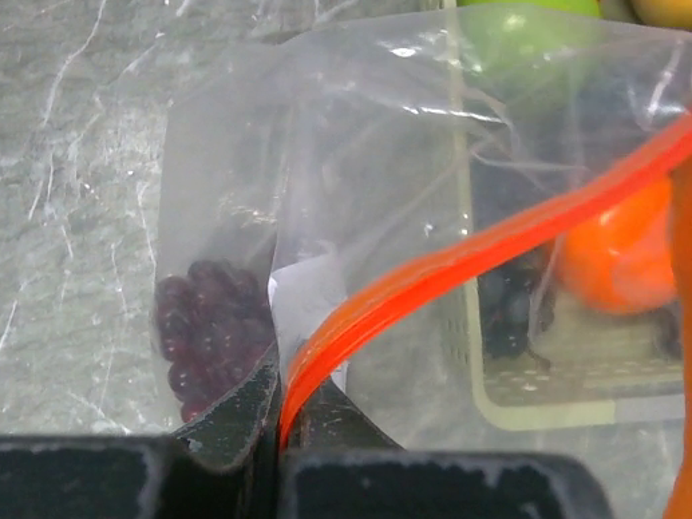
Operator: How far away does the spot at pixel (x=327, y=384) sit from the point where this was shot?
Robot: Maybe 11.2 cm.
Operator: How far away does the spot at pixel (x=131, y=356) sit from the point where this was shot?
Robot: Maybe 30.0 cm.
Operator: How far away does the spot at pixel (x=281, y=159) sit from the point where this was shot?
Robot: Maybe 31.4 cm.
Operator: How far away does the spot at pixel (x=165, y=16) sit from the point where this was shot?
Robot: Maybe 31.3 cm.
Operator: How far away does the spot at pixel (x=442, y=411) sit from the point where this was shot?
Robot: Maybe 31.4 cm.
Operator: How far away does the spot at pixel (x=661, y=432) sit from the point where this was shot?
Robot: Maybe 32.5 cm.
